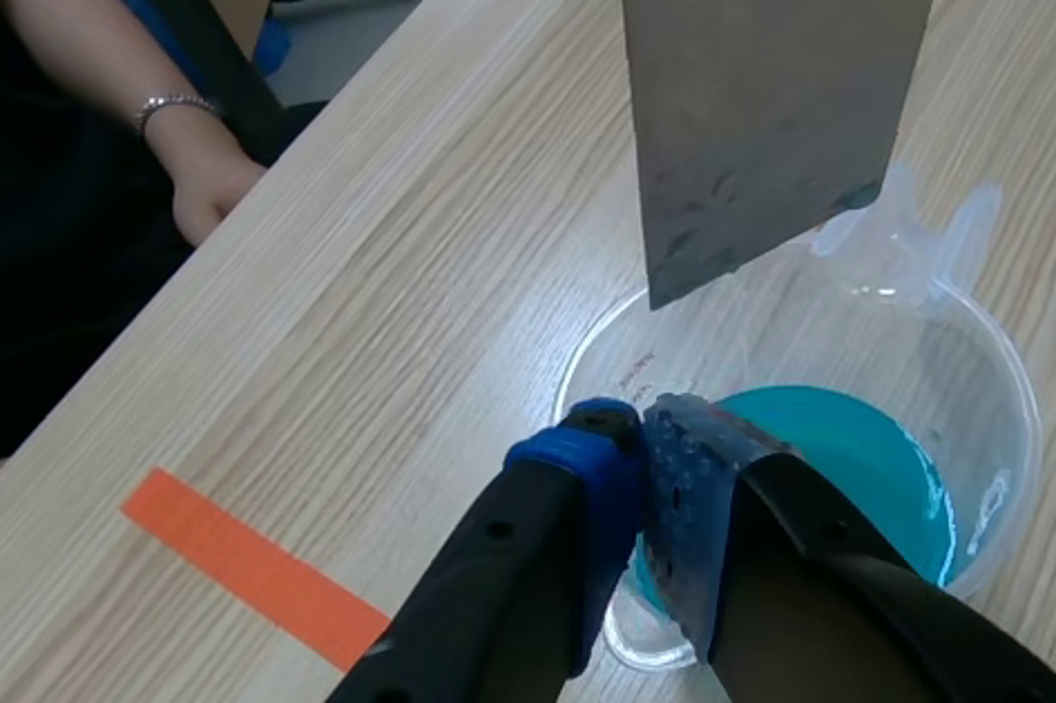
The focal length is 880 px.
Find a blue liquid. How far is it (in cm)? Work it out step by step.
Pixel: (860, 447)
Edge pixels: (776, 387), (954, 537)
Size in pixels = sqrt((954 - 776)^2 + (537 - 387)^2) = 233 px
Actual size ≈ 6.0 cm
Distance from the camera = focal length * actual size / size in pixels = 880 * 6.0 / 233 = 22.7 cm
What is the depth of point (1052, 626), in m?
0.23
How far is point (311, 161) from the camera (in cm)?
39.4
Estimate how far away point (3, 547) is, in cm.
32.3
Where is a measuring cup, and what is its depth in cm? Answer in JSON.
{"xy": [849, 338], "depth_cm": 21.9}
